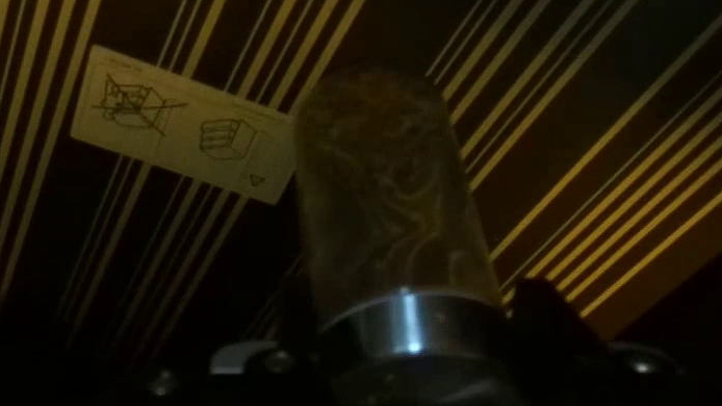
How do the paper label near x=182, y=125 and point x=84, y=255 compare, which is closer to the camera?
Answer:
paper label near x=182, y=125
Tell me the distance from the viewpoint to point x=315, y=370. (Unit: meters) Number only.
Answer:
0.122
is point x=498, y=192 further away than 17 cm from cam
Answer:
yes
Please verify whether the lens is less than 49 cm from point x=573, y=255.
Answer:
yes
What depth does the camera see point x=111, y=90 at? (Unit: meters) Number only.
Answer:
0.319
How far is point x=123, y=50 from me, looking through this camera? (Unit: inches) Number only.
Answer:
12.1
